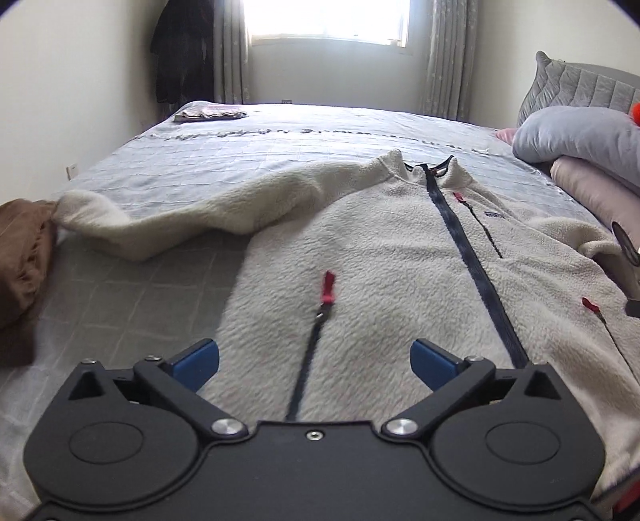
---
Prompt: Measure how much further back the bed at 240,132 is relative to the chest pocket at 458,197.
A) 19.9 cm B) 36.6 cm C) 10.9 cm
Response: B) 36.6 cm

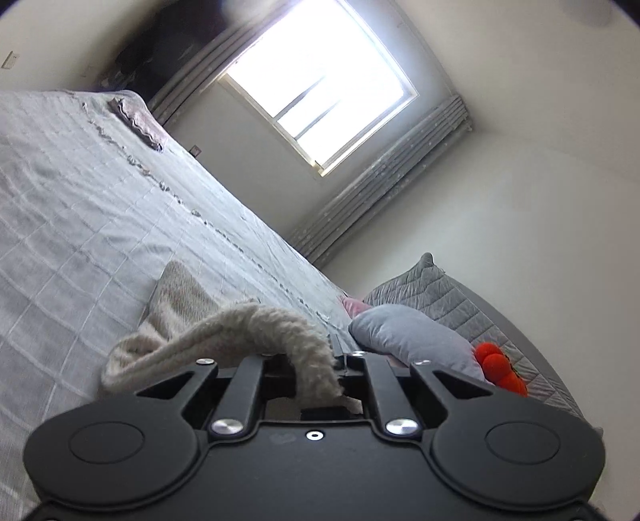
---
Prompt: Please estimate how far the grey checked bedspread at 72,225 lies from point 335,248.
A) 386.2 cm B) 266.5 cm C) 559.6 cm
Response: B) 266.5 cm

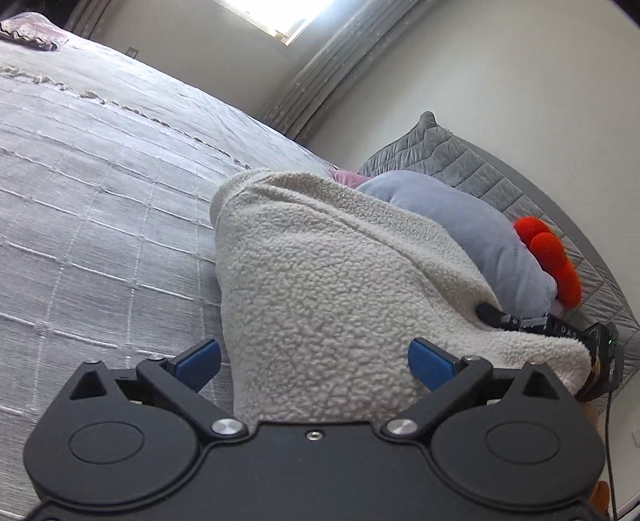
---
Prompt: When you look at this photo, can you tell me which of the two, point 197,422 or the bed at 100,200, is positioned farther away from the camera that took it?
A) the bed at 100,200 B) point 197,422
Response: A) the bed at 100,200

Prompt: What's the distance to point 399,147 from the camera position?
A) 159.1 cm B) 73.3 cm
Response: A) 159.1 cm

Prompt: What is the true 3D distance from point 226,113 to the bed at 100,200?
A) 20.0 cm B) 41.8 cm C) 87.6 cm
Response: C) 87.6 cm

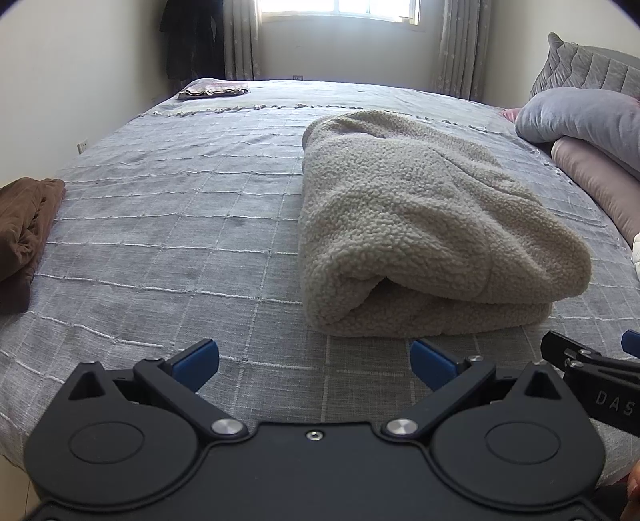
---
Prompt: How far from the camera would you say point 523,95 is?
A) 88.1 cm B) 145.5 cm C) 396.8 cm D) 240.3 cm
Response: B) 145.5 cm

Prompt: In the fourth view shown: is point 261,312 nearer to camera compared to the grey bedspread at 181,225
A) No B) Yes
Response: B) Yes

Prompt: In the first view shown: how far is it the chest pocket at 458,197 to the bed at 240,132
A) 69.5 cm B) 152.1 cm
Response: A) 69.5 cm

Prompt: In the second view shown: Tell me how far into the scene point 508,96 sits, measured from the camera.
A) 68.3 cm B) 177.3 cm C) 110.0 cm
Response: B) 177.3 cm

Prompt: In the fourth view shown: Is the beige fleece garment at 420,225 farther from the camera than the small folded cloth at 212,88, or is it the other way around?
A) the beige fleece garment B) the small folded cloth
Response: B) the small folded cloth

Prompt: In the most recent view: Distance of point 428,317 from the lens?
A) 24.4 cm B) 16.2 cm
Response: A) 24.4 cm

